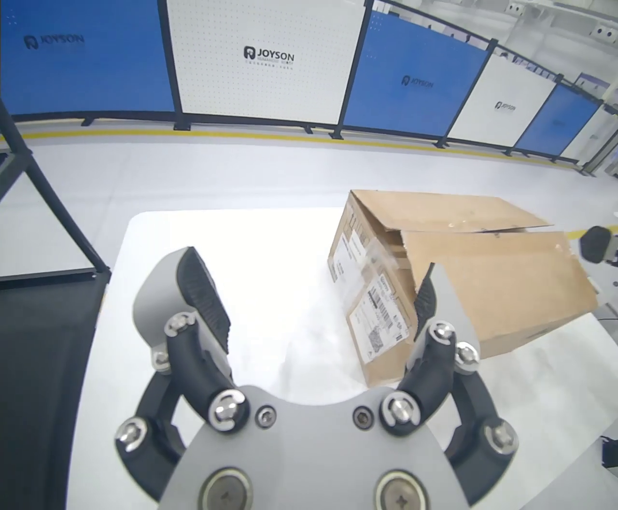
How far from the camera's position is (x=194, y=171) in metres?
1.627

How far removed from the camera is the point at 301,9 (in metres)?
1.601

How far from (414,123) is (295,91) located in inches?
55.96

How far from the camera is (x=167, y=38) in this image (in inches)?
60.38

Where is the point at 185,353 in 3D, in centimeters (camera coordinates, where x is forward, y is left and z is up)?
(7.1, 4.1, -3.1)

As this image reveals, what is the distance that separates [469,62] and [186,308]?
129.69 inches

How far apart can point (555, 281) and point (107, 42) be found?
2613mm

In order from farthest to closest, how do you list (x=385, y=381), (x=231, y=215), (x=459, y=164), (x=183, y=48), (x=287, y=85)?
(x=459, y=164)
(x=287, y=85)
(x=183, y=48)
(x=231, y=215)
(x=385, y=381)

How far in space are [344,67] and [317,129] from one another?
610mm

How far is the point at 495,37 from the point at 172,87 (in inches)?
123.88

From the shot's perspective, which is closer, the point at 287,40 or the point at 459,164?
the point at 287,40

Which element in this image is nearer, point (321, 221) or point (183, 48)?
point (321, 221)

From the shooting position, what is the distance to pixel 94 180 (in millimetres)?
1343

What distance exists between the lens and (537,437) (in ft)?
1.039

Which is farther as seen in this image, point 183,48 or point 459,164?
point 459,164

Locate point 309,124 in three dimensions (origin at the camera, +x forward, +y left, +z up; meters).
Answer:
(2.303, 0.060, 1.314)

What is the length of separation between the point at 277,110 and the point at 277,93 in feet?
0.476

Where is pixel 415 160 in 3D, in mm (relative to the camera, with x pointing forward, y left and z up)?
(2519, -1105, 1045)

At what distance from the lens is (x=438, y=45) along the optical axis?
1.992 meters

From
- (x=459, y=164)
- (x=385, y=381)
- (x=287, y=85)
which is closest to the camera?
(x=385, y=381)

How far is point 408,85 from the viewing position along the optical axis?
2.229m

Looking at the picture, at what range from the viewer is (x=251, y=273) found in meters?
0.414

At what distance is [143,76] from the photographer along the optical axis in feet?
5.438
